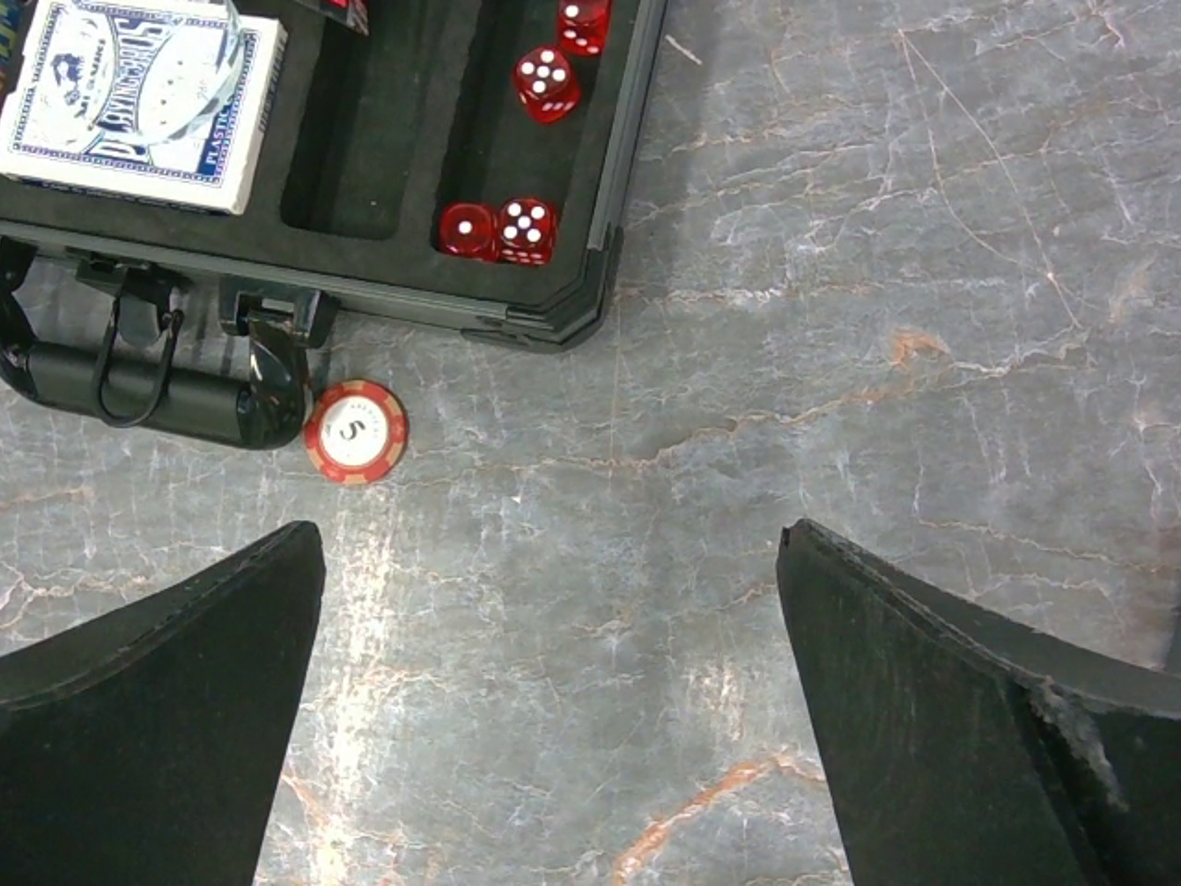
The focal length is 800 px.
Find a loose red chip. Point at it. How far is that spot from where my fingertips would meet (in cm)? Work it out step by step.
Where the fingertips would meet: at (548, 535), depth ≈ 15.0 cm
Loose red chip: at (355, 431), depth ≈ 30.3 cm
Ahead = object depth - fingertip depth = 30.3 - 15.0 = 15.3 cm
Right of the fingertips ≈ -7.5 cm
Down from the fingertips ≈ -2.2 cm
Distance = √(ahead² + right² + down²) = √(15.3² + (-7.5)² + (-2.2)²) = 17.2 cm
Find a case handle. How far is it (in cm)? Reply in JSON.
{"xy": [130, 379], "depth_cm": 29.3}
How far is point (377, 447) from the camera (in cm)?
30.1
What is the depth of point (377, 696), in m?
0.29
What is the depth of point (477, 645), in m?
0.29
